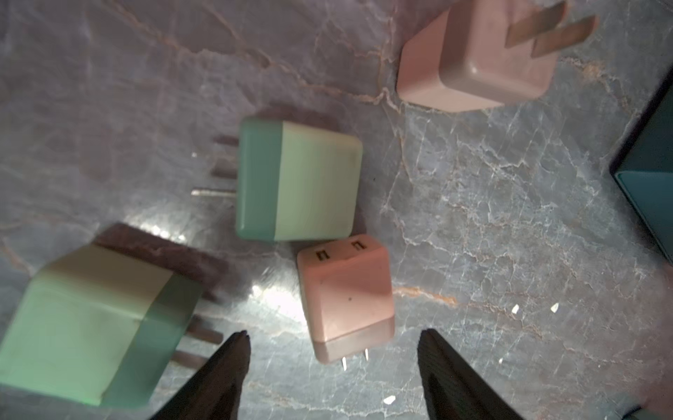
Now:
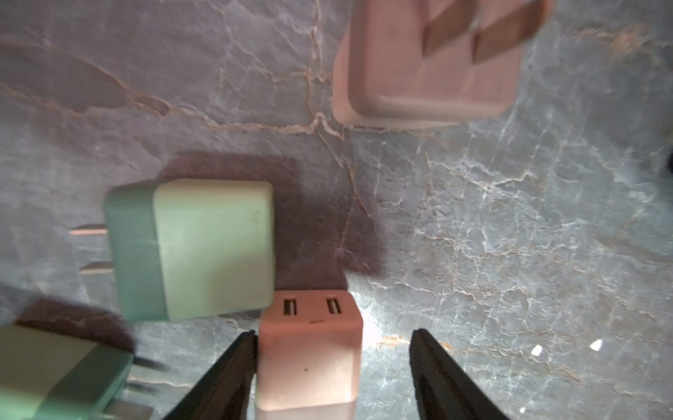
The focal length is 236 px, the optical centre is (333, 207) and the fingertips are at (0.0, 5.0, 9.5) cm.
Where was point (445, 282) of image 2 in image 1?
[458, 244]
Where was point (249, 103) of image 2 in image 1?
[333, 70]
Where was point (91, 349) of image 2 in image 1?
[172, 274]
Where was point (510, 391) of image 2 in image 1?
[494, 343]
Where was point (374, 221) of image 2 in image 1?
[413, 185]
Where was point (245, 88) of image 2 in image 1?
[332, 57]
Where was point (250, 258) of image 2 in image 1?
[344, 193]
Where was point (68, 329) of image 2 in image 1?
[145, 257]
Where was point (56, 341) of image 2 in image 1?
[140, 263]
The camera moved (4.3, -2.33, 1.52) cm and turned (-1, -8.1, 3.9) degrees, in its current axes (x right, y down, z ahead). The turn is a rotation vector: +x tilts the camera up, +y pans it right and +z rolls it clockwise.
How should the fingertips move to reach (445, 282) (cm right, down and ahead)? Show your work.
Same point in image 1: (458, 244)
Lens distortion: small
Without the rotation = (458, 244) rotated by (1, 8.1, -3.9) degrees = (507, 232)
Disparity in x = 507 - 445 = 62 px
Pixels from centre = 507 - 333 = 174 px
Depth = (focal length * move right - pixels from centre * move ahead) / disparity = (236 * 4.3 - 174 * 1.52) / 62 = (1014.8 - 264.48) / 62 = 750.32 / 62 = 12.1 cm
Right of the camera ≈ 5.7 cm
Down from the camera ≈ 3.6 cm
From the fingertips = (right, down, depth) - fingertips = (5.7, 3.6, 12.1) - (0.0, 5.0, 9.5) = (5.7, -1.4, 2.6) cm
Between the fingers? no
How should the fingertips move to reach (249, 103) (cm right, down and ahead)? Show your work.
Same point in image 1: (333, 70)
Lens distortion: small
Without the rotation = (333, 70) rotated by (1, 8.1, -3.9) degrees = (357, 63)
Disparity in x = 357 - 249 = 108 px
Pixels from centre = 357 - 333 = 24 px
Depth = (focal length * move right - pixels from centre * move ahead) / disparity = (236 * 4.3 - 24 * 1.52) / 108 = (1014.8 - 36.48) / 108 = 978.32 / 108 = 9.1 cm
Right of the camera ≈ -3.3 cm
Down from the camera ≈ -3.8 cm
From the fingertips = (right, down, depth) - fingertips = (-3.3, -3.8, 9.1) - (0.0, 5.0, 9.5) = (-3.3, -8.8, -0.4) cm
Between the fingers? no
